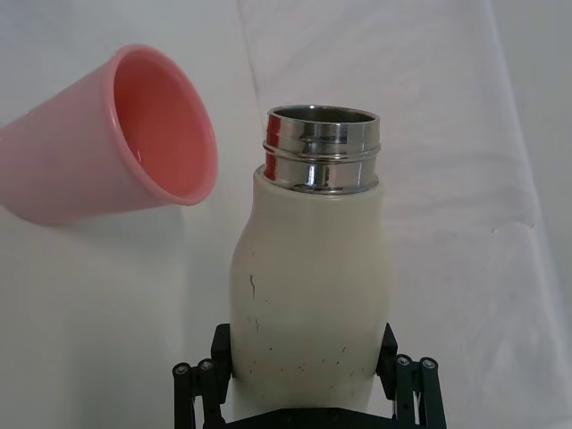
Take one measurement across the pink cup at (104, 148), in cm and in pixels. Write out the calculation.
Actual size: about 5.6 cm
Endpoints: (94, 71), (113, 213)
Apparent size = sqrt((113 - 94)^2 + (213 - 71)^2) = 143 px
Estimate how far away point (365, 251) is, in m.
0.12
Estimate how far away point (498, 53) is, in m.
0.39
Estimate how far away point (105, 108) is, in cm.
11.7
